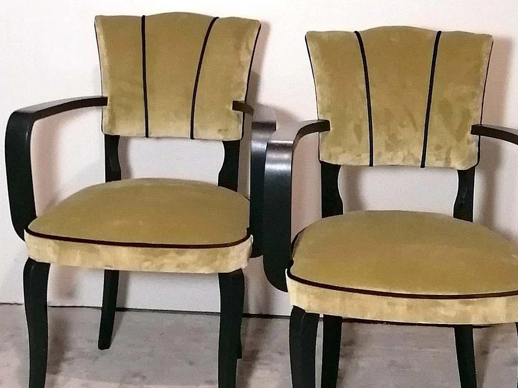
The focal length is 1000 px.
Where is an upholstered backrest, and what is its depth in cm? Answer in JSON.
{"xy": [398, 96], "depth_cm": 214.0}
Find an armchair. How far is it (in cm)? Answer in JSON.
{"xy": [410, 246], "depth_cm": 184.7}
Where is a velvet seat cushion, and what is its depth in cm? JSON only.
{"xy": [412, 270], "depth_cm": 177.8}
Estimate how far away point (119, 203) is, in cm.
203.4
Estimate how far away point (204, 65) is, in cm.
228.6
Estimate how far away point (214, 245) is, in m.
1.932
